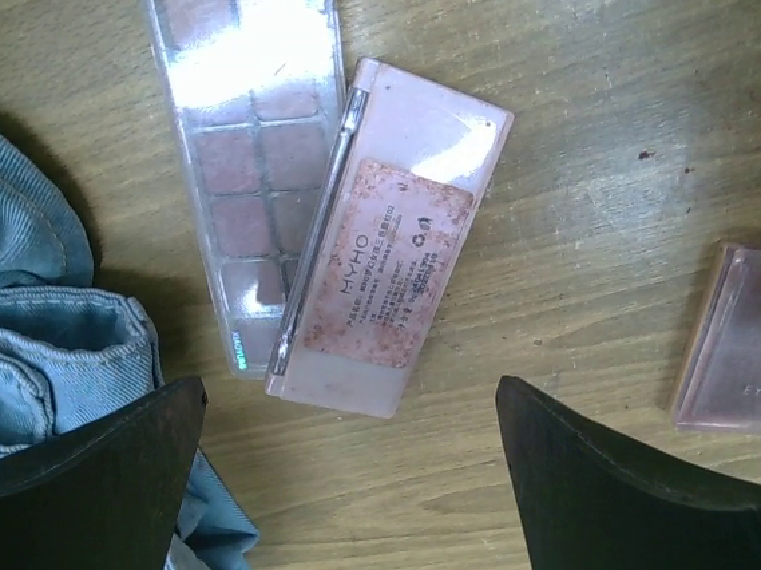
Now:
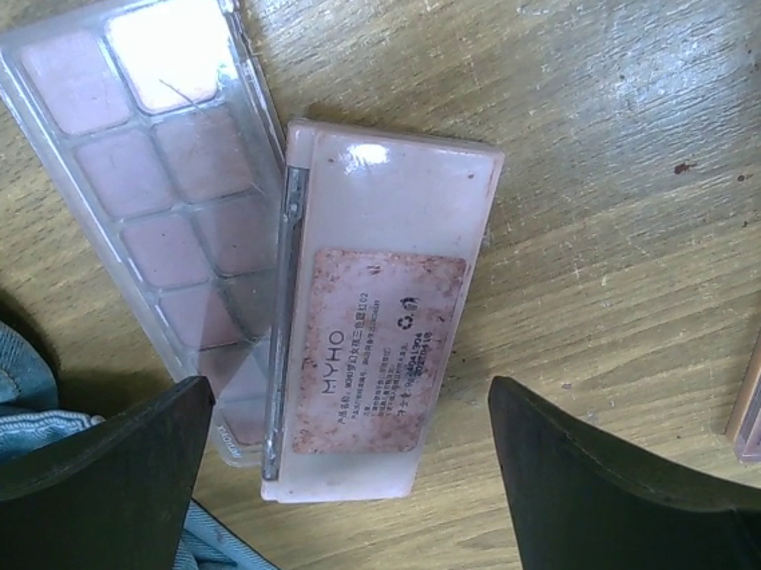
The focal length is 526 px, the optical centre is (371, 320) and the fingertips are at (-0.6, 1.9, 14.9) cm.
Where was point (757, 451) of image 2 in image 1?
[689, 420]
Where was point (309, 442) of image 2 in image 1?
[319, 339]
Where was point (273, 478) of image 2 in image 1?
[280, 373]
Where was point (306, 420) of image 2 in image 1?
[322, 316]
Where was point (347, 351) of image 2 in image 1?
[368, 256]
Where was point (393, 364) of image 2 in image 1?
[402, 277]
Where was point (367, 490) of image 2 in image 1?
[357, 401]
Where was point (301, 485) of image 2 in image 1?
[303, 383]
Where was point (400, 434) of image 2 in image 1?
[396, 348]
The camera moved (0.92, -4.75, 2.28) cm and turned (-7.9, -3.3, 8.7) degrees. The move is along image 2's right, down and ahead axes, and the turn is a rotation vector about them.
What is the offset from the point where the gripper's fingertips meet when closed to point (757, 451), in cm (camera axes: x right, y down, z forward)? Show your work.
In image 1: (689, 420)
Lens distortion: small
Without the rotation = (689, 420) rotated by (7.9, 3.3, -8.7) degrees = (735, 296)
Disparity in y = 296 - 451 = -155 px
Pixels from centre = 296 - 320 = -24 px
Depth = (focal length * move down - pixels from centre * move ahead) / disparity = (526 * (-4.75) - (-24) * 2.28) / (-155) = (-2498.5 - (-54.72)) / (-155) = -2443.78 / (-155) = 15.8 cm
Right of the camera ~ 11.8 cm
Down from the camera ~ 4.0 cm
Offset = (right, down, depth) - fingertips = (11.8, 4.0, 15.8) - (-0.6, 1.9, 14.9) = (12.4, 2.1, 0.9) cm
Would the fingertips close on that exact spot? no
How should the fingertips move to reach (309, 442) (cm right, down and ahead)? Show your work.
In image 1: (319, 339)
Lens distortion: small
Without the rotation = (319, 339) rotated by (7.9, 3.3, -8.7) degrees = (347, 272)
Disparity in y = 272 - 442 = -170 px
Pixels from centre = 272 - 320 = -48 px
Depth = (focal length * move down - pixels from centre * move ahead) / disparity = (526 * (-4.75) - (-48) * 2.28) / (-170) = (-2498.5 - (-109.44)) / (-170) = -2389.06 / (-170) = 14.1 cm
Right of the camera = (x - centre x) * depth / focal length = (309 - 371) * 14.1 / 526 = -1.7 cm
Down from the camera = (y - centre y) * depth / focal length = (442 - 320) * 14.1 / 526 = 3.3 cm
Offset = (right, down, depth) - fingertips = (-1.7, 3.3, 14.1) - (-0.6, 1.9, 14.9) = (-1.1, 1.4, -0.8) cm
Would the fingertips close on that exact spot? yes
